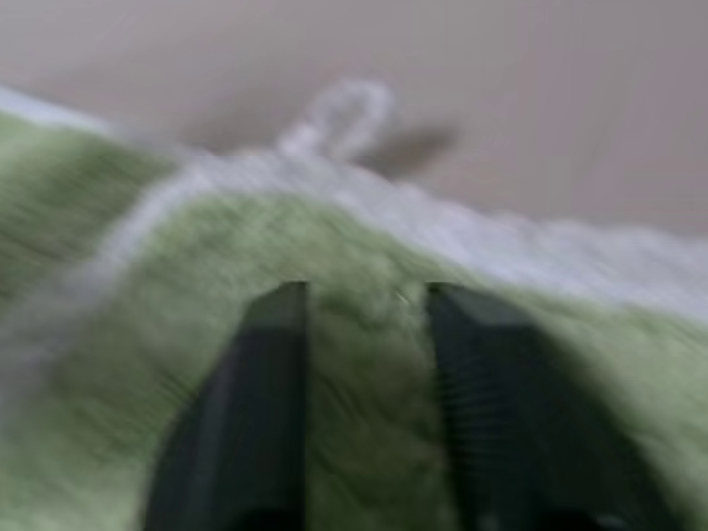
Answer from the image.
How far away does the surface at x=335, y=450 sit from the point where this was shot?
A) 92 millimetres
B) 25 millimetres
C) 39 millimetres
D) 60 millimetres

A)

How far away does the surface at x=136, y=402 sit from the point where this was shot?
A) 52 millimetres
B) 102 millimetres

B)

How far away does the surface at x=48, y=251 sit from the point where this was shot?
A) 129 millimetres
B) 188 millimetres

A)

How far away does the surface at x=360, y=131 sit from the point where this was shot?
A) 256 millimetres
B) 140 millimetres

B)

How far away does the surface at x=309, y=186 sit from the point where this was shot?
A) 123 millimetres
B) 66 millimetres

A)

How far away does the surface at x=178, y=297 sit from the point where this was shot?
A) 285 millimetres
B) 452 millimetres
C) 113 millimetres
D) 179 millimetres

C)

